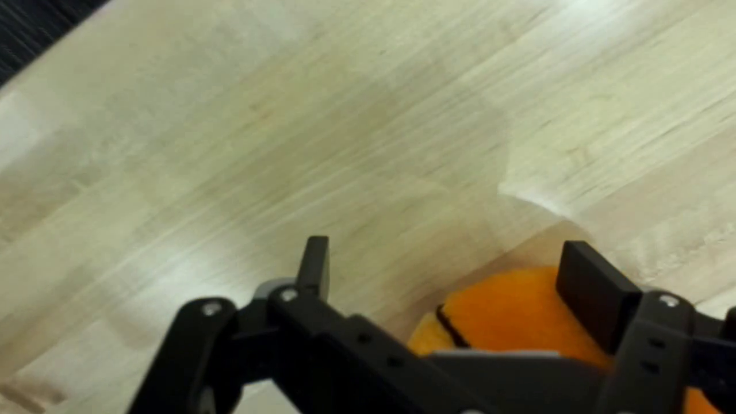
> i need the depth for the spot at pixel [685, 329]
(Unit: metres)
Roughly 0.102 metres from the viewpoint.
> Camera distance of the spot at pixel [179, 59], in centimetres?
Estimated at 17.0 centimetres.
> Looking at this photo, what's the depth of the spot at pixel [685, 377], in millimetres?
I'd estimate 82 millimetres.
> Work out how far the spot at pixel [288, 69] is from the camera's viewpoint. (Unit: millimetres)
The depth is 173 millimetres.
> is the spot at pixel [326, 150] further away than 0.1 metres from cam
Yes
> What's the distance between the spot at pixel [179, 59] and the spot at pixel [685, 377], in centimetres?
That's roughly 18.8 centimetres.
